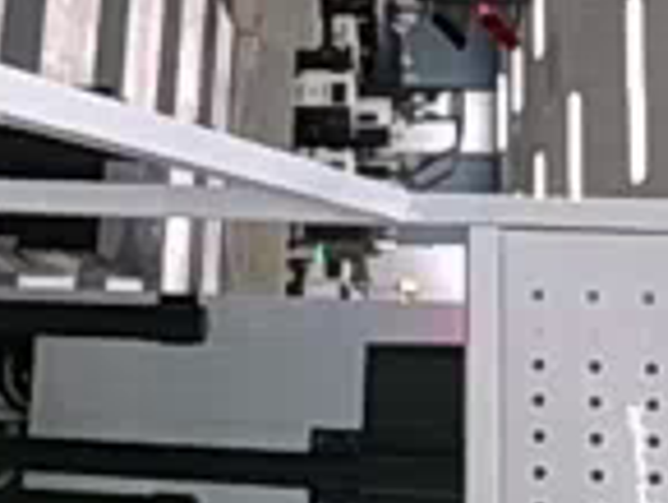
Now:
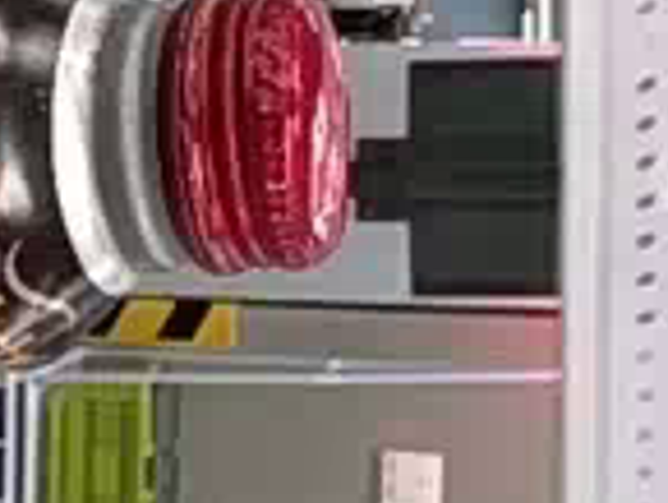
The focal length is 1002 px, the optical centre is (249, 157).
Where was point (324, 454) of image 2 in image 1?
out of view
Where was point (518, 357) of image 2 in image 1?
out of view
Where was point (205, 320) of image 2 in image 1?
out of view
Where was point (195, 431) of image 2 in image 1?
out of view
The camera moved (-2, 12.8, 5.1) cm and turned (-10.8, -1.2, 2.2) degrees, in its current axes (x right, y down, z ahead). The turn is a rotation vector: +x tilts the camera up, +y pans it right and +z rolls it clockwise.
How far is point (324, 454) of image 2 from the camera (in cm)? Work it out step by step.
Match in image 1: out of view, so can't triangulate
Estimated depth ≈ 206.4 cm
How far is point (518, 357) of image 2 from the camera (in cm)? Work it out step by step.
Match in image 1: out of view, so can't triangulate
Estimated depth ≈ 197.1 cm
